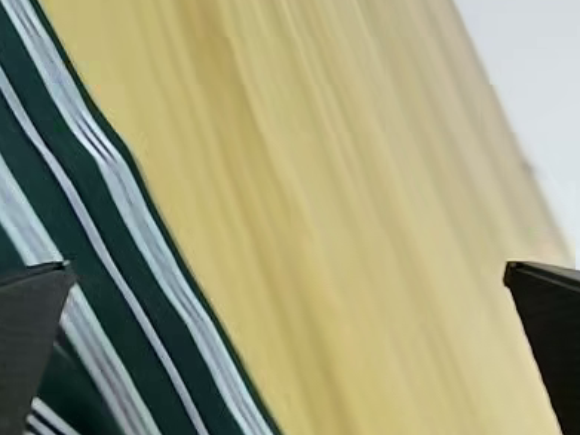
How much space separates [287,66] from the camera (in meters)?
0.281

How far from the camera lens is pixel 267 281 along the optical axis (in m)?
0.199

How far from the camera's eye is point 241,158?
0.723ft

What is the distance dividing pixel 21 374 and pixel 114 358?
0.213 feet

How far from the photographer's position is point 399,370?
0.241 meters

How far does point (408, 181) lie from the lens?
339mm

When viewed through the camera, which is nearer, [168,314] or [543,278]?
[543,278]

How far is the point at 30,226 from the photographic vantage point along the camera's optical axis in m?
0.136

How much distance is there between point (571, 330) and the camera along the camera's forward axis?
73 mm

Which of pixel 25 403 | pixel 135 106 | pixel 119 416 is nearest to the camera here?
pixel 25 403

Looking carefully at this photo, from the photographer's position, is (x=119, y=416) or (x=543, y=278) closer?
(x=543, y=278)

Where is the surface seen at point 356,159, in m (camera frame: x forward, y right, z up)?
(0.298, 0.044, 0.038)

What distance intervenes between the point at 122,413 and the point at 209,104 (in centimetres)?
14.2

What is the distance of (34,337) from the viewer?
3.10 inches

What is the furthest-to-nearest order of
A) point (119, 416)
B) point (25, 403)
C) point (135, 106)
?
point (135, 106) > point (119, 416) > point (25, 403)

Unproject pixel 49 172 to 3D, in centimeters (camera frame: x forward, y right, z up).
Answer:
(14.6, -7.8, 1.4)

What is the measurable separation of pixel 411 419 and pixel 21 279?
0.213 metres

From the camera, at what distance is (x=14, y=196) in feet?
0.447

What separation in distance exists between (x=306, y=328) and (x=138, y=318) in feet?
0.268

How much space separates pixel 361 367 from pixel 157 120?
14.8 cm

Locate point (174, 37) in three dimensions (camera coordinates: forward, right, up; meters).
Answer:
(0.219, -0.055, 0.086)

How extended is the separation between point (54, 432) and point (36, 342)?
5.7 cm
